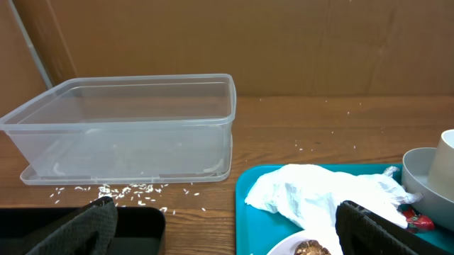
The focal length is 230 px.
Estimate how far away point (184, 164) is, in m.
0.333
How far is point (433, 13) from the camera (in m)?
0.495
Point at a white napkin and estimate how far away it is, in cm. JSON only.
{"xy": [301, 191], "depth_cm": 26.4}
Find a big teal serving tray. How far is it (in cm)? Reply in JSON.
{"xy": [264, 227], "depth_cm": 26.8}
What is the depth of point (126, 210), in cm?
25.2
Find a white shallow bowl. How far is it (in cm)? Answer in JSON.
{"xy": [435, 206], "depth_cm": 25.1}
